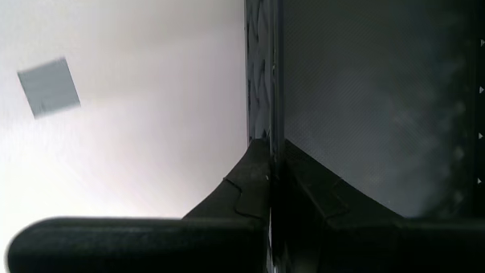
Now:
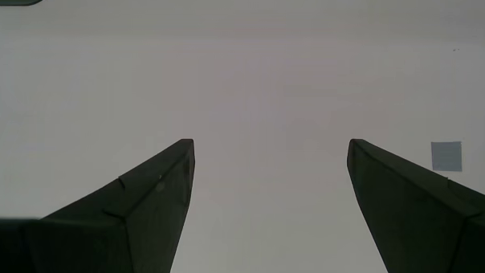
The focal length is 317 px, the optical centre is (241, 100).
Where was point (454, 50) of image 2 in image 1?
out of view
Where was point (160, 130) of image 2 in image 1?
out of view
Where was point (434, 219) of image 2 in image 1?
on the gripper
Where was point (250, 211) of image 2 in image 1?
out of view
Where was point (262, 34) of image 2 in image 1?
out of view
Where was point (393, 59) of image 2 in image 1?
out of view
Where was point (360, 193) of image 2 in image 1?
on the gripper
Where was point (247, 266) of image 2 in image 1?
out of view
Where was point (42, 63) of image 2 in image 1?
out of view
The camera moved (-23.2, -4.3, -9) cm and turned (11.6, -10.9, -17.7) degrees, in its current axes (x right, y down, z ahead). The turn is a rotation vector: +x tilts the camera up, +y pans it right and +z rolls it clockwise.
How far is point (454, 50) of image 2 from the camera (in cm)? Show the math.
Match in image 1: out of view, so can't triangulate
Estimated depth ≈ 25.0 cm
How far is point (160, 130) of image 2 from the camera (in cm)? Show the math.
Match in image 1: out of view, so can't triangulate
Estimated depth ≈ 26.1 cm
